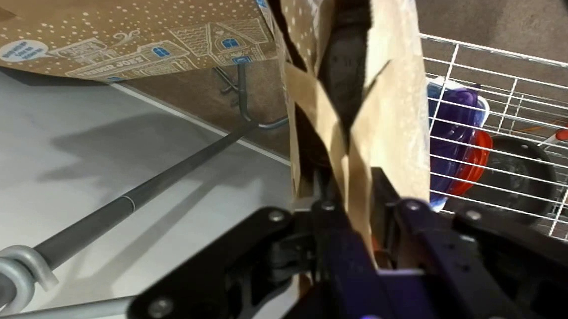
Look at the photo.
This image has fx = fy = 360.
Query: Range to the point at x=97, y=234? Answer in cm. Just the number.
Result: 40.7
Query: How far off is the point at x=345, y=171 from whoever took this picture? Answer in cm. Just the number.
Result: 15.5
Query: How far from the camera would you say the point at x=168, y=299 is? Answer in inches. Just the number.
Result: 3.4
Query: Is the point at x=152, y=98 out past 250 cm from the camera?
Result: no
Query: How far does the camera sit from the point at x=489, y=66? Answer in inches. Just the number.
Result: 58.6
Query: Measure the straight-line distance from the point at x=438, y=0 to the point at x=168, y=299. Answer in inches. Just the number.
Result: 65.4
